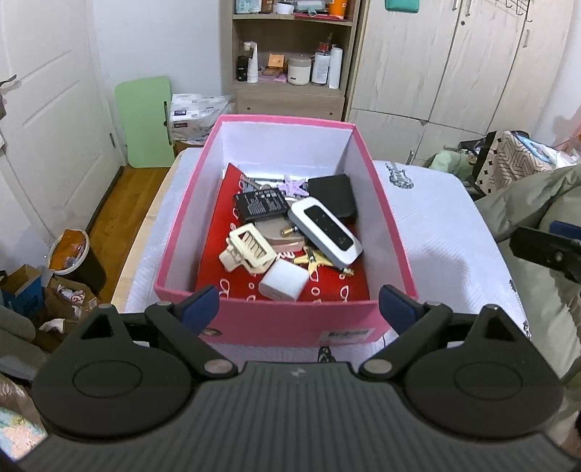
Q: Say the depth of the cream hair clip @ (247, 253). Roughly is fine. Use a full sentence.
A: From the lens, the cream hair clip @ (247, 253) is about 31 centimeters away.
Q: Can you measure the cream hair clip @ (247, 253) to the pink box @ (287, 320)? Roughly is fine. Use a full sentence.
A: The segment joining the cream hair clip @ (247, 253) and the pink box @ (287, 320) has a length of 12 centimeters.
Q: Who is nearer to the camera, pixel (309, 230) or the pink box @ (287, 320)? Use a full sentence.
A: In the comparison between pixel (309, 230) and the pink box @ (287, 320), the closer to the camera is the pink box @ (287, 320).
Q: I'd like to know the distance between the white-covered bed @ (436, 233) and pixel (309, 230). Roughly is fine. Use a full sentence.
A: The distance of the white-covered bed @ (436, 233) from pixel (309, 230) is about 25 centimeters.
